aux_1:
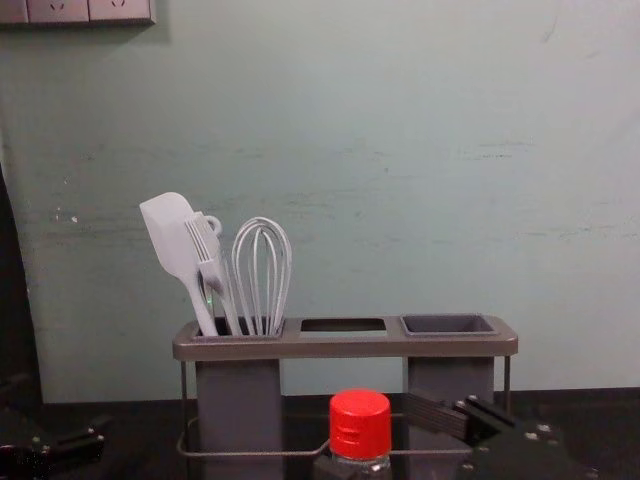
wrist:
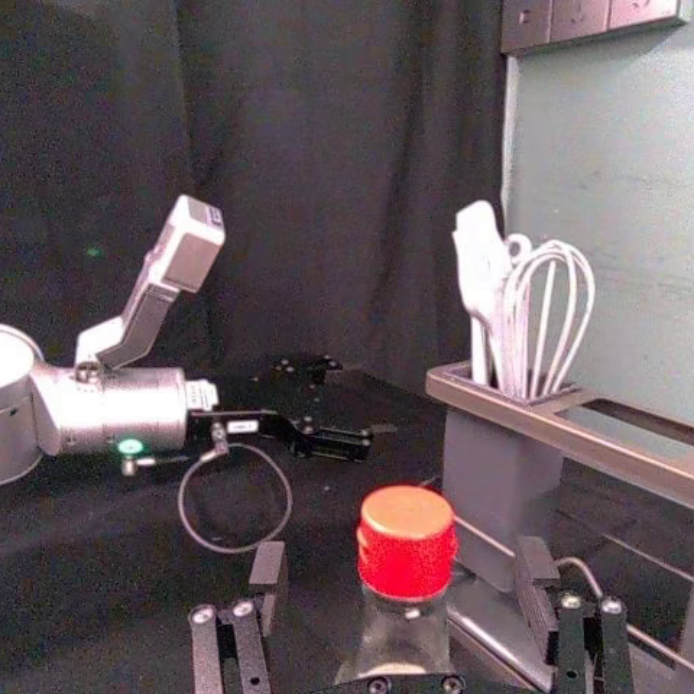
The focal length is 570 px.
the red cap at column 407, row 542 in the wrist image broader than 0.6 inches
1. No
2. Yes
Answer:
2
